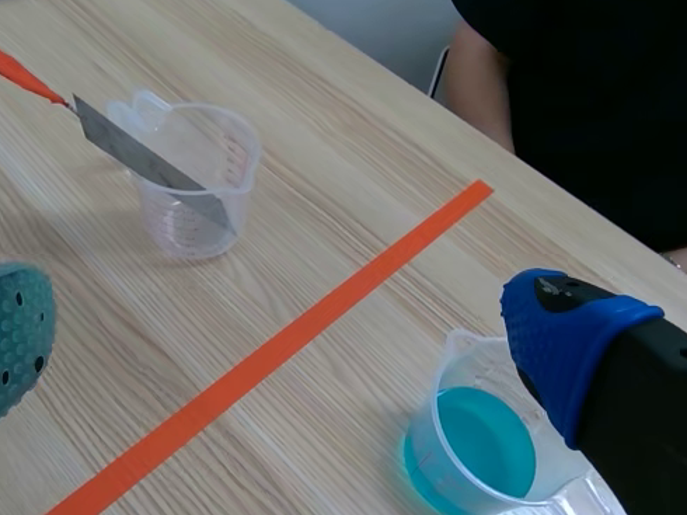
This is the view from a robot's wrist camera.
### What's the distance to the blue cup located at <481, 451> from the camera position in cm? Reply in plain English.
I'd say 35.3 cm.

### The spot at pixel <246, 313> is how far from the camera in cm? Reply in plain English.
Maybe 40.2 cm.

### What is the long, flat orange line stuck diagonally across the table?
tape

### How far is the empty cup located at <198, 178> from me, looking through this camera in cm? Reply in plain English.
45.1 cm.

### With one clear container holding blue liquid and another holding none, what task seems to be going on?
pouring

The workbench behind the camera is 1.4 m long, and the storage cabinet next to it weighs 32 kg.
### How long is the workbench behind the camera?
1.4 m

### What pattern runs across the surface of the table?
wood grain

